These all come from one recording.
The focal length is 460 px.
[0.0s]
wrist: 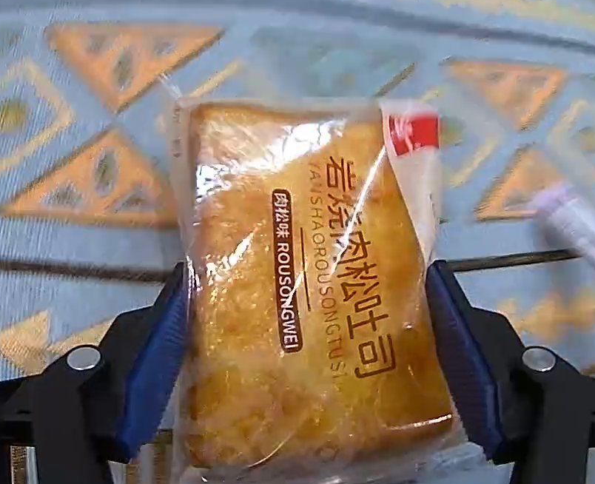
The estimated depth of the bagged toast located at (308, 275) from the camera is 121 mm.
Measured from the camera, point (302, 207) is 127 mm away.
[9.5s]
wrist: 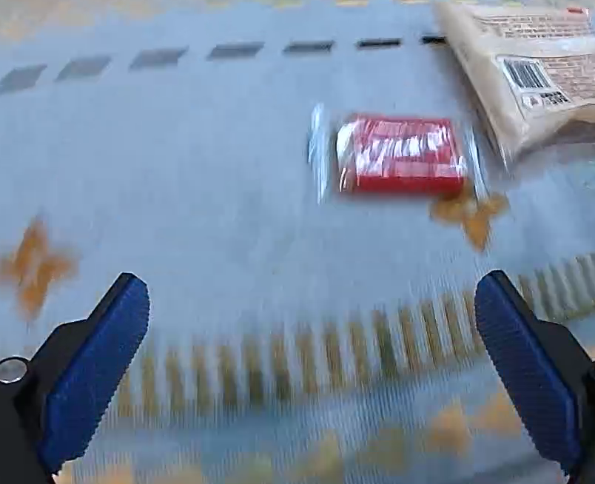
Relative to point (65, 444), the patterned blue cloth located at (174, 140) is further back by 126 mm.
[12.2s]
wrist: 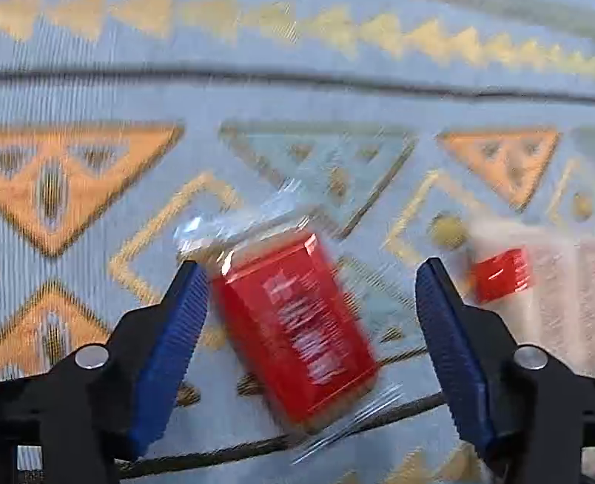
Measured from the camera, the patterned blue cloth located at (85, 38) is 141 mm away.
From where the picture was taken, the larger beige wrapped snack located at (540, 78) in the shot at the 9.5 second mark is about 194 mm away.
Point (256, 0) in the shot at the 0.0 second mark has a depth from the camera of 197 mm.
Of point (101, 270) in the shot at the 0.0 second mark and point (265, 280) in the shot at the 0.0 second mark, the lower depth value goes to point (265, 280) in the shot at the 0.0 second mark.
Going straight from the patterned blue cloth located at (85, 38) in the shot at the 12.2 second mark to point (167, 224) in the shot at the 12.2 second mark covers 75 mm.
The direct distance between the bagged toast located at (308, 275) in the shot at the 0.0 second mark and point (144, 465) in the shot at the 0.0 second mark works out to 95 mm.
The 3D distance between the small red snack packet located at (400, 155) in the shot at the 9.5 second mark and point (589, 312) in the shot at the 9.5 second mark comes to 122 mm.
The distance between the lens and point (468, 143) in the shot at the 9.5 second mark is 210 mm.
